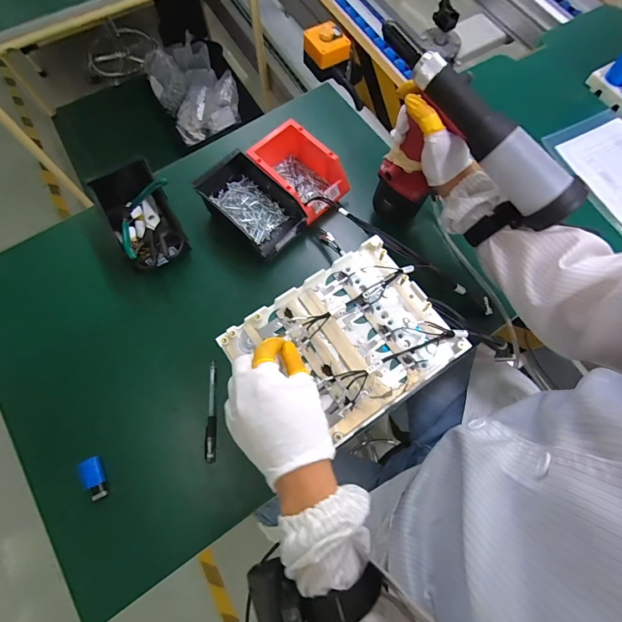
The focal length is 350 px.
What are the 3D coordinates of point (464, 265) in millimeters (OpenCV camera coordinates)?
(269, -79, 615)

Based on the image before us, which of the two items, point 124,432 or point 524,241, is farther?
point 124,432

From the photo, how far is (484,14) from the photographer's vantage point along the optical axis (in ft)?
3.283

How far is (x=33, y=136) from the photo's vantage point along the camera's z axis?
1921 millimetres

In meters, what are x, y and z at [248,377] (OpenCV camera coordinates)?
(-0.058, 0.062, 0.326)

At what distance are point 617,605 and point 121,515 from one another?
538 mm

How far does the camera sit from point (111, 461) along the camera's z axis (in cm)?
51.5

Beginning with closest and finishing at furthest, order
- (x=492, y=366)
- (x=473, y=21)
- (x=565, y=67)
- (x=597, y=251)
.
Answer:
(x=597, y=251) → (x=492, y=366) → (x=565, y=67) → (x=473, y=21)

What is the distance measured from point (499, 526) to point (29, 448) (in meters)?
0.591

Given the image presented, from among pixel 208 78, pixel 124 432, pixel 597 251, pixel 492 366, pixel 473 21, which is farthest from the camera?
pixel 208 78

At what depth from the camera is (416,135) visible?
457mm

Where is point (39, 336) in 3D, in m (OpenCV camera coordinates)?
(-0.432, 0.040, 0.557)

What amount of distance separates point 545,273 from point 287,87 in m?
1.287

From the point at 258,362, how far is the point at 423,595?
28.8cm

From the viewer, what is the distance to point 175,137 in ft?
5.650

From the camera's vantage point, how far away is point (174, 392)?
0.565 m

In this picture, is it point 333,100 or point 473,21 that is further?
point 473,21

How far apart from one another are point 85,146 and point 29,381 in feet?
4.317

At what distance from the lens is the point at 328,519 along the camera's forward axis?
27.7 centimetres

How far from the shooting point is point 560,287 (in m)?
0.379

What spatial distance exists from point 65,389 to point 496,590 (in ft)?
1.921

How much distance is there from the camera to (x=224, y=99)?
149.6cm

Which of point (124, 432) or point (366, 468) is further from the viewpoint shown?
point (366, 468)
